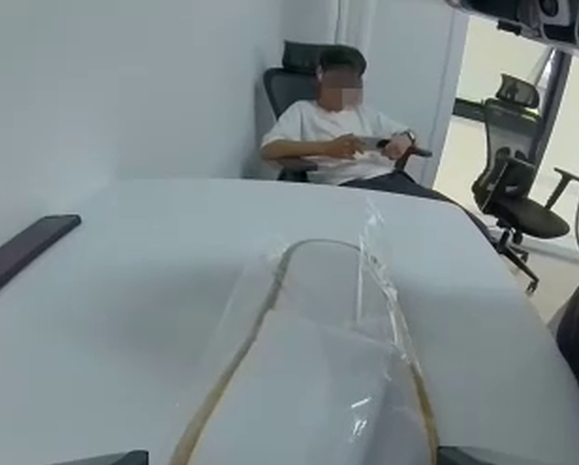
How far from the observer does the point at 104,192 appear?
447 mm

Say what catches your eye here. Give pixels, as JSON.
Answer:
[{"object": "clear plastic bag", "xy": [361, 270]}]

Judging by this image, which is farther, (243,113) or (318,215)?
(243,113)

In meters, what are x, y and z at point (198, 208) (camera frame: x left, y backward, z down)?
(0.115, -0.364, -0.034)

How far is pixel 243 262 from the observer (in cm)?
25.0

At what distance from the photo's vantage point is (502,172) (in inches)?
55.80

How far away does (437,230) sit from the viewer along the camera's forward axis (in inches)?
12.81

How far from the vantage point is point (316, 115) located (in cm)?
128.2

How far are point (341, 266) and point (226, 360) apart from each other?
0.423 ft

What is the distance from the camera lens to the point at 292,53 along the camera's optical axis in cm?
135.6

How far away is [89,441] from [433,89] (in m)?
2.25

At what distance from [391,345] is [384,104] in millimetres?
1962

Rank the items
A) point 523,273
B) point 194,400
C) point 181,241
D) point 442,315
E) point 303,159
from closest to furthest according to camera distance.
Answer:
point 194,400 < point 442,315 < point 181,241 < point 303,159 < point 523,273

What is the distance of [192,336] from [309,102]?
1.33 m

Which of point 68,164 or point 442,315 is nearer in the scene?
point 442,315

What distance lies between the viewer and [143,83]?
1.877 feet

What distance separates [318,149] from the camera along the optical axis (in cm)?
113.0

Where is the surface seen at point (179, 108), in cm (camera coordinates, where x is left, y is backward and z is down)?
(28.3, -73.6, -33.5)
